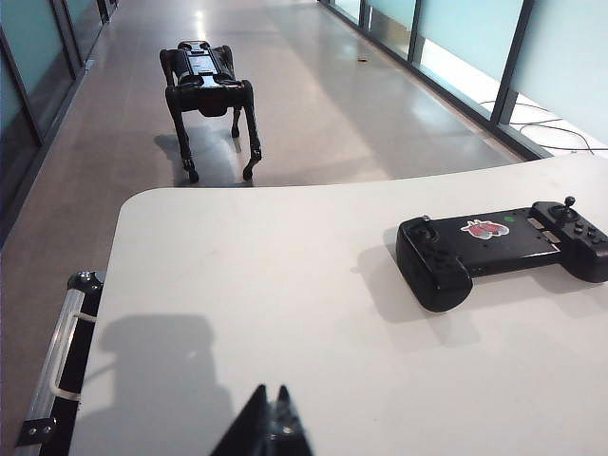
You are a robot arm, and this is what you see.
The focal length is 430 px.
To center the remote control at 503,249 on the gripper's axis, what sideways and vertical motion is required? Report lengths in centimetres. 20.5 centimetres to the right; 15.6 centimetres down
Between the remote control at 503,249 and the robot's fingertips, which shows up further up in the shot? the remote control at 503,249
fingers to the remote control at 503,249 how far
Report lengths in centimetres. 41.0 centimetres
